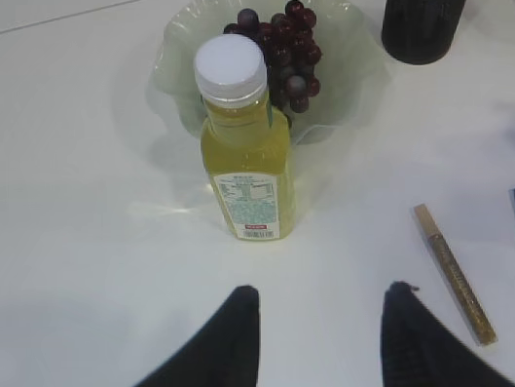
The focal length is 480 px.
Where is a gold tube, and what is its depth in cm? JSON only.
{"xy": [455, 273], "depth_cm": 40.9}
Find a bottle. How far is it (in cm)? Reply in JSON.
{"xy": [245, 149], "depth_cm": 31.4}
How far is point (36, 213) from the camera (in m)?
0.45
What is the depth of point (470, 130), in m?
0.49
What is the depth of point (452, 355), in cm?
8.5
